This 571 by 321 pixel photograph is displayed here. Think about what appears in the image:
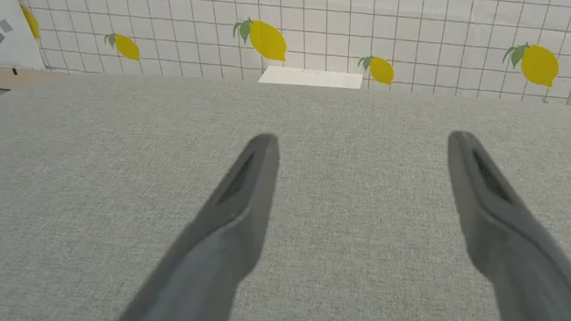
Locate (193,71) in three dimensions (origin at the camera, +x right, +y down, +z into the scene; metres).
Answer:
(-0.207, -0.204, 0.998)

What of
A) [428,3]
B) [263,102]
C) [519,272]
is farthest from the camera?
[428,3]

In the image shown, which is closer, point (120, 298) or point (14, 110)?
point (120, 298)

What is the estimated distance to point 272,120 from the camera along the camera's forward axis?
0.38m

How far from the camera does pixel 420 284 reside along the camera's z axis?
0.773 ft

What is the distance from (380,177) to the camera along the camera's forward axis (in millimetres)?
309

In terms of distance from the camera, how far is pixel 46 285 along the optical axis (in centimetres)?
25.5

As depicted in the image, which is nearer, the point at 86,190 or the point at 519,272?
the point at 519,272

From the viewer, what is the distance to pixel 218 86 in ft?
1.44

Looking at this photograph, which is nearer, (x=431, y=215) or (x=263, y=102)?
(x=431, y=215)

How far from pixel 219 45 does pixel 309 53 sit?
7.85 inches

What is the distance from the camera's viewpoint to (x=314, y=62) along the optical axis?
0.93 metres

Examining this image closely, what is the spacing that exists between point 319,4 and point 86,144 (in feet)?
2.01

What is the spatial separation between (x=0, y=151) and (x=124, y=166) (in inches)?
4.18

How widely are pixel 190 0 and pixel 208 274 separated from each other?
3.035 feet

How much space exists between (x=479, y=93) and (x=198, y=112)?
0.68 m

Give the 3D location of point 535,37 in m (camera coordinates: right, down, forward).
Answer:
(0.491, -0.243, 0.780)

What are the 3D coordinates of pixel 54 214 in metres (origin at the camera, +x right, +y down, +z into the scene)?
(-0.146, 0.033, 0.299)

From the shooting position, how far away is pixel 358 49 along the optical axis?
0.89m

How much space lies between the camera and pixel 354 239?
0.27 metres

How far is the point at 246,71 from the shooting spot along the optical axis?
0.97 metres

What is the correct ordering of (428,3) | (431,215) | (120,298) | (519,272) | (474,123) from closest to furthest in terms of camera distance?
(519,272) → (120,298) → (431,215) → (474,123) → (428,3)

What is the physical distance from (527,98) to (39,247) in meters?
0.88
